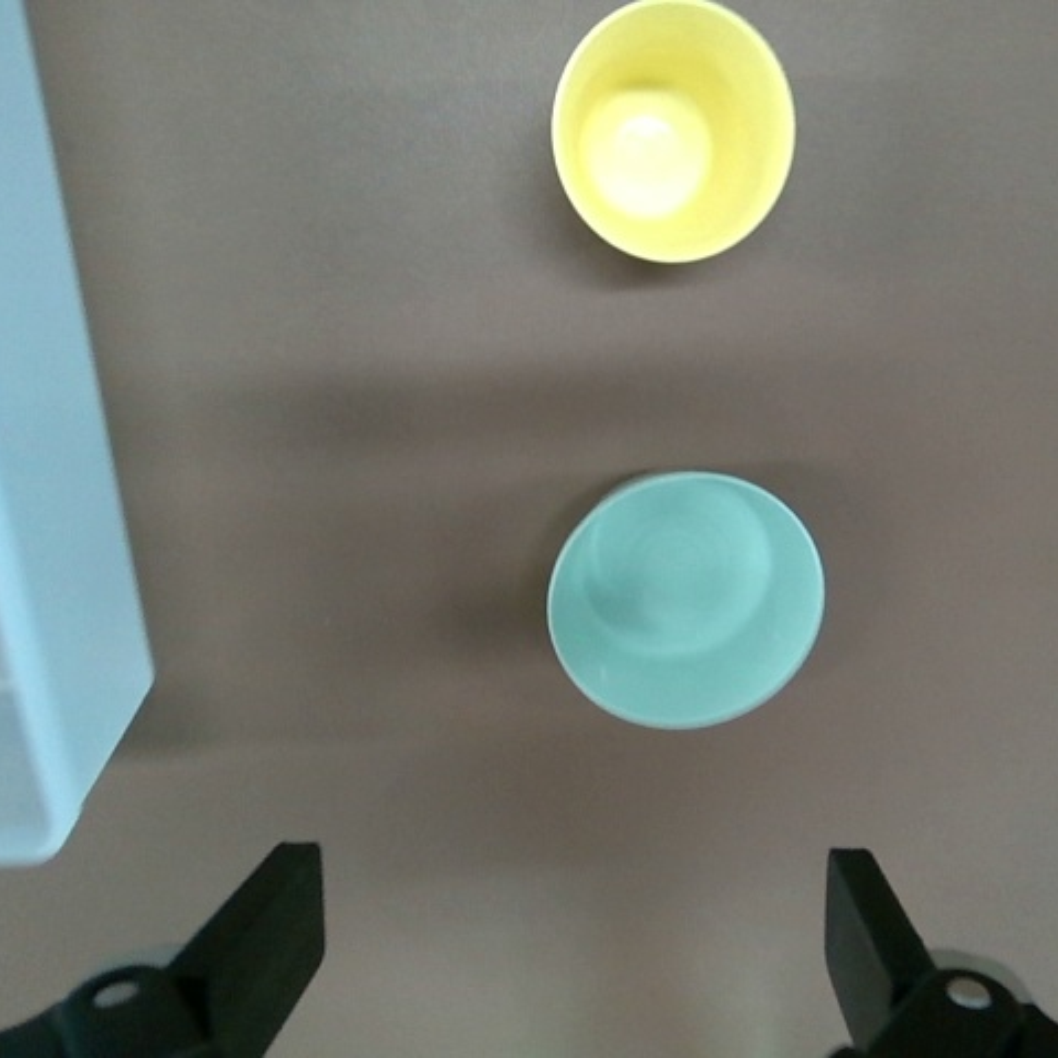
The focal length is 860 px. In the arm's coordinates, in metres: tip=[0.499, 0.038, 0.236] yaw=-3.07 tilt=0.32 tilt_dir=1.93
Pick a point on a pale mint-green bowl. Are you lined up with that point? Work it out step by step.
Pale mint-green bowl: pixel (686, 594)
Where the gripper would land: (557, 468)
Offset right in the image ≈ 0.060 m
Offset up in the image ≈ -0.067 m
Image right, in the arm's axes = (cos(yaw), sin(yaw)) = (cos(-3.07), sin(-3.07)) = (-0.997, -0.072)
Image up, in the arm's axes = (-sin(yaw), cos(yaw)) = (0.072, -0.997)
Move = offset right * image right + offset up * image up = 0.060 * (-0.997, -0.072) + (-0.067) * (0.072, -0.997) = (-0.065, 0.062) m
New position = tip + move = (0.499, 0.038) + (-0.065, 0.062) = (0.434, 0.100) m
Length of the move = sqrt((-0.065)^2 + 0.062^2) = 0.090 m
Lined up (within 0.02 m)? 0.090 >= 0.02, so no
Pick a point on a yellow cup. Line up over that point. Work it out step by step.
Yellow cup: pixel (673, 109)
Where the gripper would land: (557, 468)
Offset right in the image ≈ 0.054 m
Offset up in the image ≈ 0.148 m
Image right, in the arm's axes = (cos(yaw), sin(yaw)) = (cos(-3.07), sin(-3.07)) = (-0.997, -0.072)
Image up, in the arm's axes = (-sin(yaw), cos(yaw)) = (0.072, -0.997)
Move = offset right * image right + offset up * image up = 0.054 * (-0.997, -0.072) + 0.148 * (0.072, -0.997) = (-0.043, -0.151) m
New position = tip + move = (0.499, 0.038) + (-0.043, -0.151) = (0.456, -0.113) m
Length of the move = sqrt((-0.043)^2 + (-0.151)^2) = 0.157 m
Lined up already (within 0.02 m)? 0.157 >= 0.02, so no
